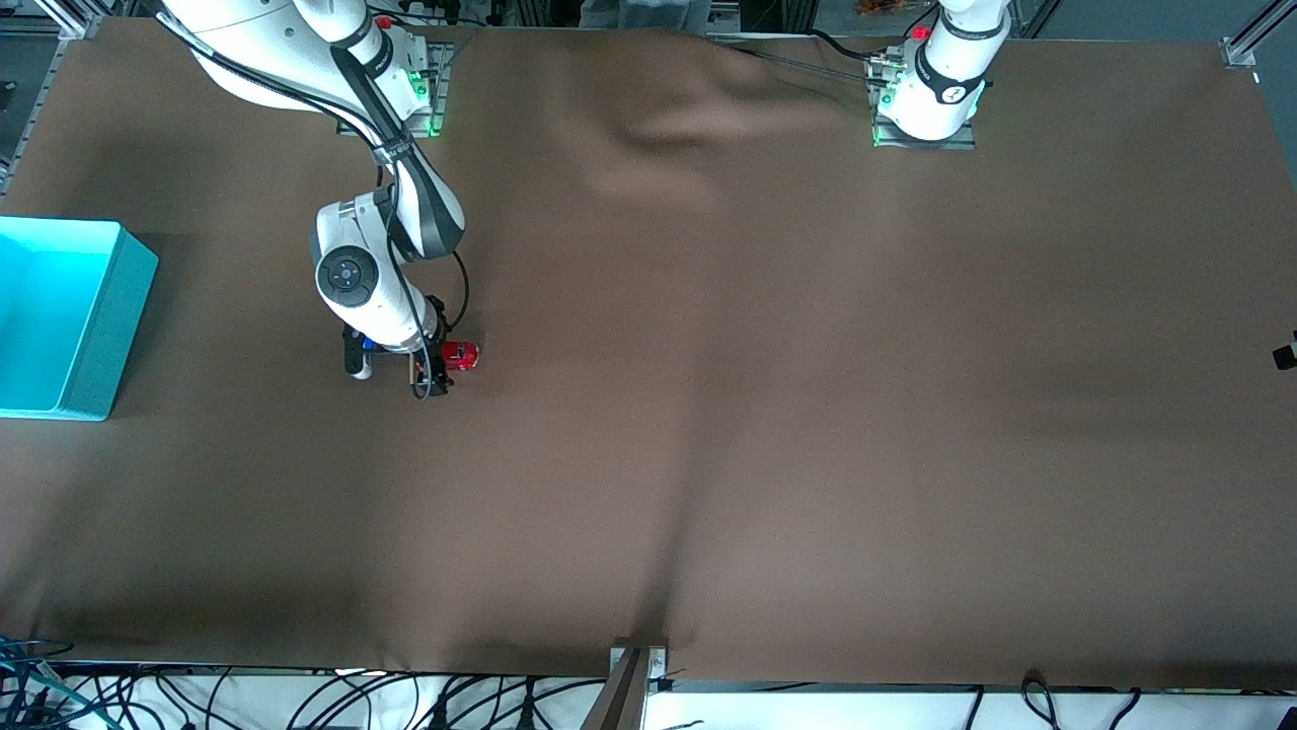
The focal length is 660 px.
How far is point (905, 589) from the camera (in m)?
0.991
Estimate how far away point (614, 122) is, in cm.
123.7
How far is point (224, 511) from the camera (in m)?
1.027
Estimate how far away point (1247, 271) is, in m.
1.169
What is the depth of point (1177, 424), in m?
1.076
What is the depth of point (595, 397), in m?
1.087
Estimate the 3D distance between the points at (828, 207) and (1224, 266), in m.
0.699
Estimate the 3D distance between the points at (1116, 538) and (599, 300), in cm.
89.8
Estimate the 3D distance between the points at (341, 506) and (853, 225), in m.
0.982
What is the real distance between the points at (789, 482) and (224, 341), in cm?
97.2
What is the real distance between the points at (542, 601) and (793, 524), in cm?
40.0
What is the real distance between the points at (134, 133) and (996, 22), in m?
1.526
